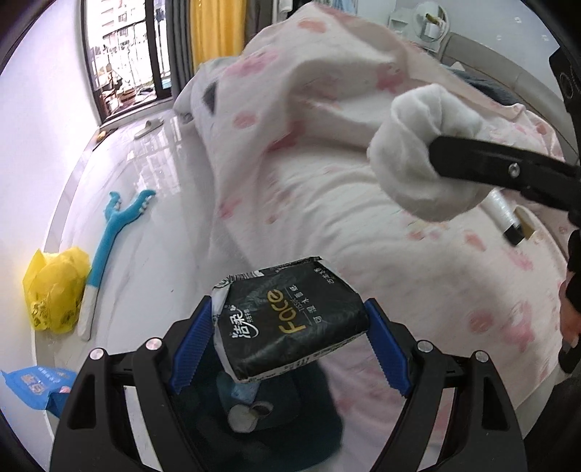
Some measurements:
Q: When you look at this photo, can you tell me which of the two, point (420, 365) or point (295, 374), is positioned farther away from the camera that took it? Answer in a sentence.
A: Comparing point (295, 374) and point (420, 365), the more distant object is point (295, 374).
Q: Which one's nearer, point (398, 359) or point (430, 216)? Answer in a sentence.
A: The nearer to the camera, of point (398, 359) and point (430, 216), is point (398, 359).
Q: Estimate depth: point (413, 240). No need to be exact. Answer in a sentence.
A: In camera coordinates, point (413, 240) has a depth of 17 centimetres.
Q: Say whether point (463, 353) sits closer to the lens than point (198, 80) does.
A: yes
Q: Straight-line distance, point (198, 80) to point (420, 365)? No need to be exact. Answer in a sentence.
A: From point (198, 80) to point (420, 365) it is 105 centimetres.
Q: How far do you reckon point (398, 359) is from point (430, 216)? No need to be exact. Answer in a sentence.
A: The distance from point (398, 359) to point (430, 216) is 7 centimetres.
Q: Give me the direct distance from point (295, 374) to point (413, 240). No need to be exact. Answer in a sentence.
A: The 3D distance between point (295, 374) and point (413, 240) comes to 44 centimetres.
